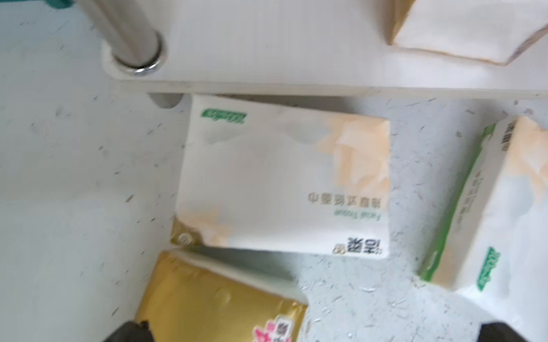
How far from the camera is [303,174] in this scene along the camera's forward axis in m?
0.211

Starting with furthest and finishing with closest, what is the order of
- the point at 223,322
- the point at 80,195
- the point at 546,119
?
the point at 546,119 → the point at 80,195 → the point at 223,322

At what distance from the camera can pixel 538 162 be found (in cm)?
22.0

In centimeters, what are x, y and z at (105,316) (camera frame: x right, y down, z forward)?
(-10.9, 8.9, 24.9)

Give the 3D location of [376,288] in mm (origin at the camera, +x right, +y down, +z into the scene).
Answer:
(79, 83, 257)

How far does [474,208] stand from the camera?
0.230 m

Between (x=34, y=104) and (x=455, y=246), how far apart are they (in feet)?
1.037

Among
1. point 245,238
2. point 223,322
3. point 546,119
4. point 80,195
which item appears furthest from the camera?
point 546,119

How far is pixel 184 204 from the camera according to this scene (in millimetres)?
209

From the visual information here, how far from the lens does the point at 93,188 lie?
26.1cm

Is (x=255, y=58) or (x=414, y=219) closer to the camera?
(x=255, y=58)

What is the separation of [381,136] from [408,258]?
102mm

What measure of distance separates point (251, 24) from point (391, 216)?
17.0 cm

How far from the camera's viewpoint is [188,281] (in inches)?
7.28

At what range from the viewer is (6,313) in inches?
9.75

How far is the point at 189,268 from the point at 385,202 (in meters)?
0.121

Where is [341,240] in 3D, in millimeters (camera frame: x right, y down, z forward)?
(43, 40, 210)

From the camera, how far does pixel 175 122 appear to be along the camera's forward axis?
0.271m

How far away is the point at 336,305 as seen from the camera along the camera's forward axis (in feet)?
0.835

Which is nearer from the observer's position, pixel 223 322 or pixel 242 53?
pixel 223 322

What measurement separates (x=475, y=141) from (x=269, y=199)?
19.5cm

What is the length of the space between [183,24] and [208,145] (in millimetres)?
72
